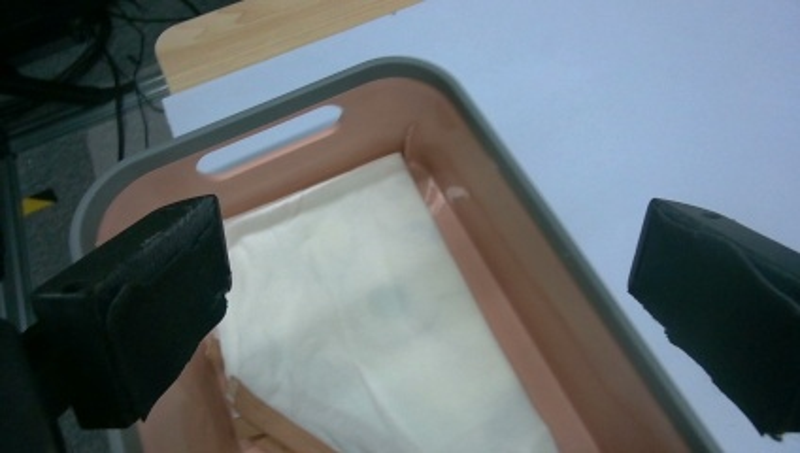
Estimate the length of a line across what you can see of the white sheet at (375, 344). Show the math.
True size ~ 13.1 cm
Edge pixels: (268, 403), (469, 294)
Size in the image = sqrt((469 - 268)**2 + (403 - 294)**2) = 229 px
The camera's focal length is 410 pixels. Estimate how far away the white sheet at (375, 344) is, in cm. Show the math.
Distance from the camera = focal length * true size / size in the image = 410 * 13.1 / 229 = 23.5 cm
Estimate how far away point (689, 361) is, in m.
0.239
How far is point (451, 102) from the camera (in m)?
0.214
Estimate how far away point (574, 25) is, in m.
0.340
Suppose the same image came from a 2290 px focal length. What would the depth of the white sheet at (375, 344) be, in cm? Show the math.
Distance from the camera = focal length * true size / size in the image = 2290 * 13.1 / 229 = 131.0 cm
